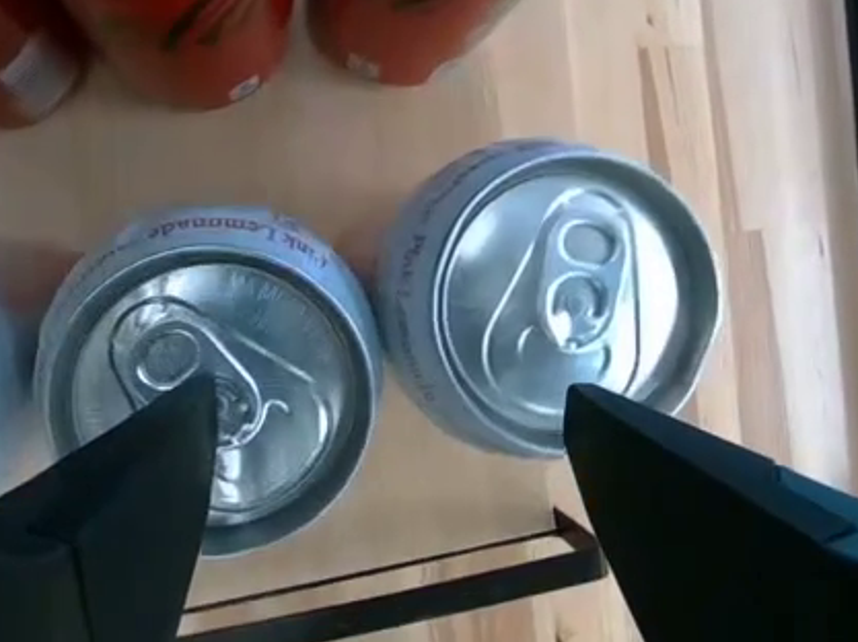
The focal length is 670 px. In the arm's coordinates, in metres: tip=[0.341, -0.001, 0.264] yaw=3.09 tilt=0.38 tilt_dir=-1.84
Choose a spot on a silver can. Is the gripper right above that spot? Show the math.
Silver can: at (550, 293)
Spot straight below the gripper: (397, 393)
Gap right in the image ≈ 0.027 m
Gap up in the image ≈ 0.018 m
Image right, in the arm's axes = (cos(yaw), sin(yaw)) = (cos(3.09), sin(3.09)) = (-0.999, 0.052)
Image up, in the arm's axes = (-sin(yaw), cos(yaw)) = (-0.052, -0.999)
Move = gap right * image right + gap up * image up = 0.027 * (-0.999, 0.052) + 0.018 * (-0.052, -0.999) = (-0.028, -0.017) m
Goal = tip + move = (0.341, -0.001) + (-0.028, -0.017) = (0.313, -0.018) m
Length of the move = sqrt((-0.028)^2 + (-0.017)^2) = 0.033 m
Lined up (within 0.02 m)? 0.033 >= 0.02, so no
